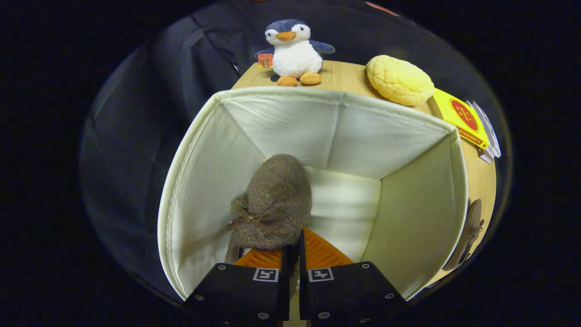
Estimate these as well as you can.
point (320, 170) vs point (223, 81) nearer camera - Point (320, 170).
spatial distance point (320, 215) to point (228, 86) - 76 centimeters.
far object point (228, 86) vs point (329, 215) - Point (228, 86).
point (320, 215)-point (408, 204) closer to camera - Point (408, 204).
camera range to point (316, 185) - 22 centimeters.
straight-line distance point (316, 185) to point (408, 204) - 13 centimeters.
